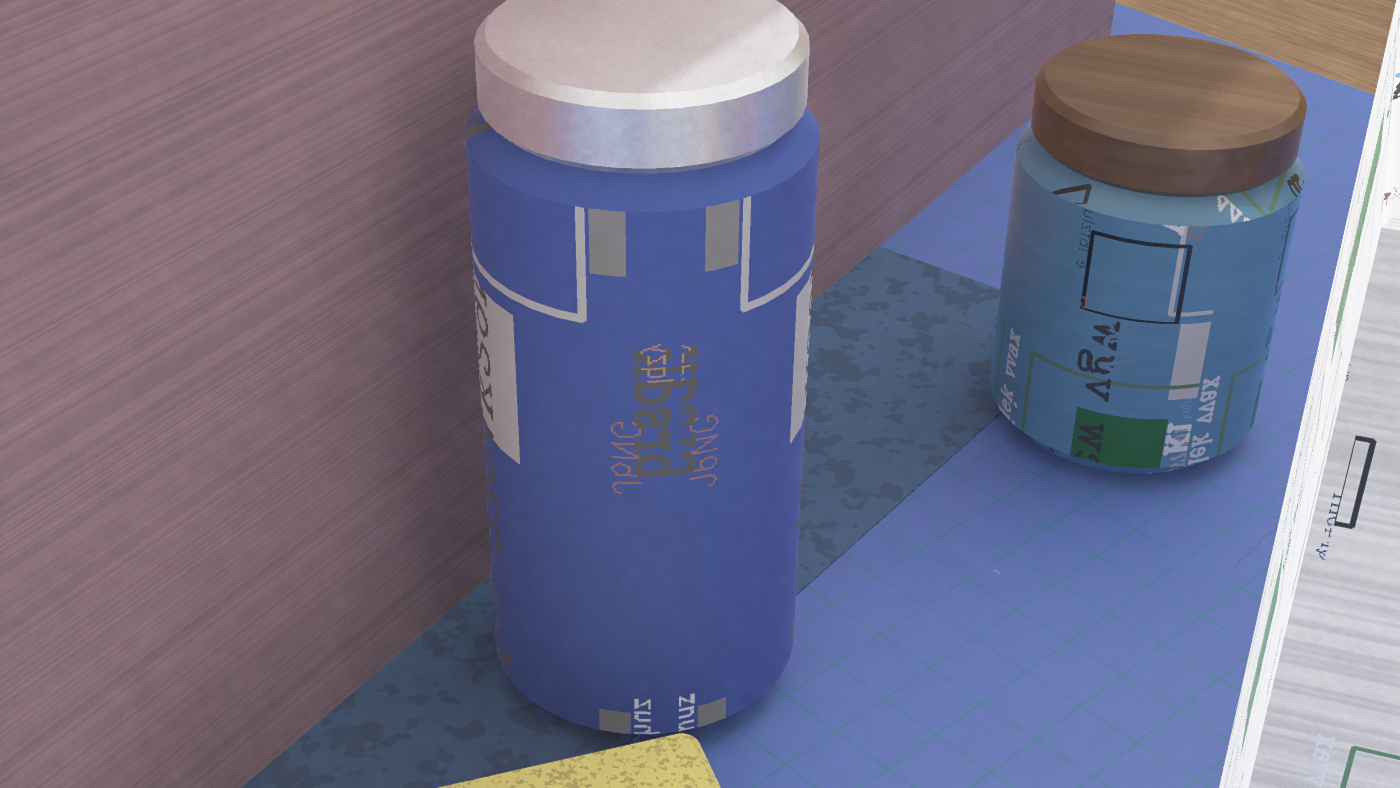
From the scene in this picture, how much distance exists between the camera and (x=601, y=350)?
0.344m

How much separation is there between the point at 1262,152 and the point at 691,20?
0.517 ft

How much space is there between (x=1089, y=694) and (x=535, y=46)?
0.617 feet

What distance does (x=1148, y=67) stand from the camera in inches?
18.26

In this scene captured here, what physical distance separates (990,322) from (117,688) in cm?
28.3

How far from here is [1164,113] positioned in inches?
17.40

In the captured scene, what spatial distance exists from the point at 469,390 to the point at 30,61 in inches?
5.77

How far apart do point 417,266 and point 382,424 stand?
0.034 meters

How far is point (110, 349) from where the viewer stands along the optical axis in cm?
31.9

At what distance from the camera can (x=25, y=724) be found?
330 millimetres

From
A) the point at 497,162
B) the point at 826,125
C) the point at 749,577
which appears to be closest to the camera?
the point at 497,162

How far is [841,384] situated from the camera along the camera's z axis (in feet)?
1.697

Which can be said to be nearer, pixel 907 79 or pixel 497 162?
pixel 497 162

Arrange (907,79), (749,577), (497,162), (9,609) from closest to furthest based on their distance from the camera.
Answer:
(9,609) < (497,162) < (749,577) < (907,79)

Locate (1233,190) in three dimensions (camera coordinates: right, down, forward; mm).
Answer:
(122, -47, 438)

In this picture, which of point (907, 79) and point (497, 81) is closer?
point (497, 81)

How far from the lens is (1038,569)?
0.452 meters

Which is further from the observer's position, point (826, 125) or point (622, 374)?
point (826, 125)

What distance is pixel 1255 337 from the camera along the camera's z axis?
0.466m

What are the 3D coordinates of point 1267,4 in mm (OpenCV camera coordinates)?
(790, -542, 2663)

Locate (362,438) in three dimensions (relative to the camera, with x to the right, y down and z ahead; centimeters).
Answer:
(-6.8, 0.9, 38.7)

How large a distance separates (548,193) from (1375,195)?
6.94 inches

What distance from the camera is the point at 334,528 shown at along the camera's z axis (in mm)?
389
